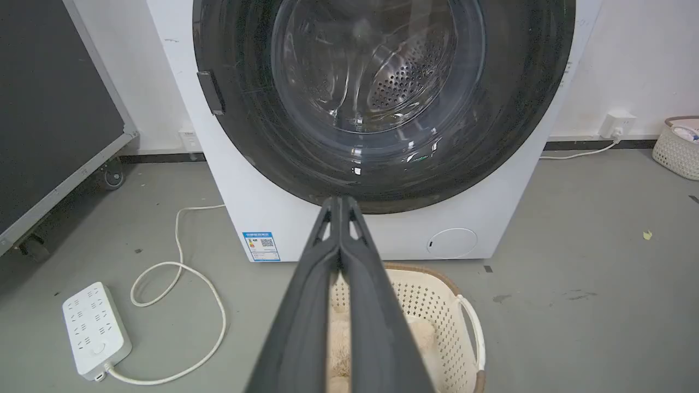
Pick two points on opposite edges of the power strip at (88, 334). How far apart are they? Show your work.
Real size ≈ 11.0 cm
Endpoints: (70, 342), (121, 321)
Size in pixels = √((121 − 70)² + (342 − 321)²) = 55 px
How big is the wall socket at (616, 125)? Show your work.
Real size ≈ 11.3 cm
Endpoints: (610, 138), (625, 110)
Size in pixels = √((625 − 610)² + (138 − 110)²) = 32 px
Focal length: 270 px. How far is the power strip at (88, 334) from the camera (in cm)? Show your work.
Distance from the camera = focal length × real size ÷ size in pixels = 270 × 11.0 ÷ 55 = 54.0 cm
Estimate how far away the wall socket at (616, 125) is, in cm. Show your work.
Distance from the camera = focal length × real size ÷ size in pixels = 270 × 11.3 ÷ 32 = 95.3 cm
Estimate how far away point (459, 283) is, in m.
0.637
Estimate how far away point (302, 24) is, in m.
0.376
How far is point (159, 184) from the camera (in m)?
1.040
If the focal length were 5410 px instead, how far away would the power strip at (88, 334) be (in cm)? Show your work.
Distance from the camera = focal length × real size ÷ size in pixels = 5410 × 11.0 ÷ 55 = 1082.0 cm
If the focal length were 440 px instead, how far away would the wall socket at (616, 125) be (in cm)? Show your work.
Distance from the camera = focal length × real size ÷ size in pixels = 440 × 11.3 ÷ 32 = 155.4 cm
